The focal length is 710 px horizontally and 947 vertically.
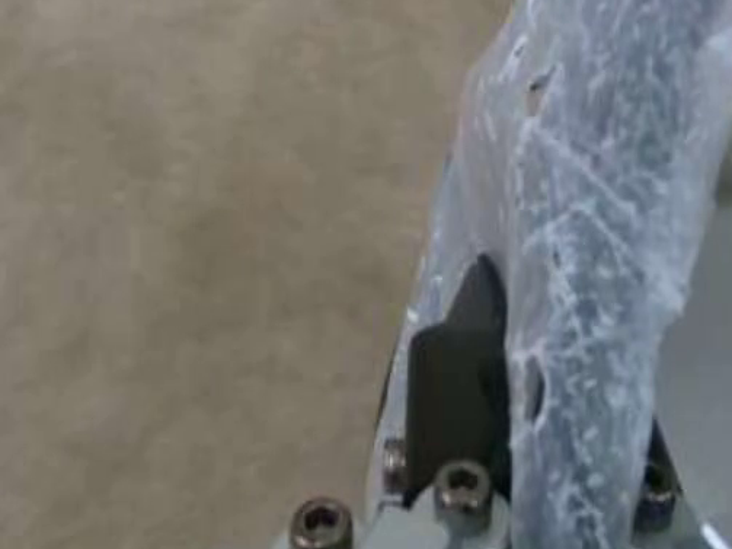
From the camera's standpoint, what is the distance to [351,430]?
0.461 m

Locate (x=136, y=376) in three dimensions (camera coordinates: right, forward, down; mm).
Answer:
(-144, 465, 49)

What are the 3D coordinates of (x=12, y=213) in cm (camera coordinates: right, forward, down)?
(-23.4, 50.1, -3.0)

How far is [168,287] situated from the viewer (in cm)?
49.1

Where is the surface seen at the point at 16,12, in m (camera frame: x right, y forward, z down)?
(-0.256, 0.560, -0.145)

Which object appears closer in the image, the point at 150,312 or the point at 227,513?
the point at 227,513

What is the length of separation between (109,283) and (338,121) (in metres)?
0.186

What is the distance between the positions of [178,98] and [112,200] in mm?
77

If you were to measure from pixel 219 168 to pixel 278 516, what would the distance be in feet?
0.651

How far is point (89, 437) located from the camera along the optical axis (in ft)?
1.469

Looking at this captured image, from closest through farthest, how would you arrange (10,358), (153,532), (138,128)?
(153,532) → (10,358) → (138,128)

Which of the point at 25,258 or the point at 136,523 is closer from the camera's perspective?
the point at 136,523

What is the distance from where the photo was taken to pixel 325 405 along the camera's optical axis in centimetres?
46.7

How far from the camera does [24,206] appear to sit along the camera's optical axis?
1.653 feet

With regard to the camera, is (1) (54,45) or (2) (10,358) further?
(1) (54,45)

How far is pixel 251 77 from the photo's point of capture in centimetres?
56.0

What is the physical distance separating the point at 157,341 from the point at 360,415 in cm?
13.6

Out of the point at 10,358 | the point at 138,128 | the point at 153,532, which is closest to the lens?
the point at 153,532

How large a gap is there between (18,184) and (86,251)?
6.2cm

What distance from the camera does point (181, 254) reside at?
0.501 m

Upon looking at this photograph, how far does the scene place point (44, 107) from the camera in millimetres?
534

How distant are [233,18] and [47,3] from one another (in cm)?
13.6

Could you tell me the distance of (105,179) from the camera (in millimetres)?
517
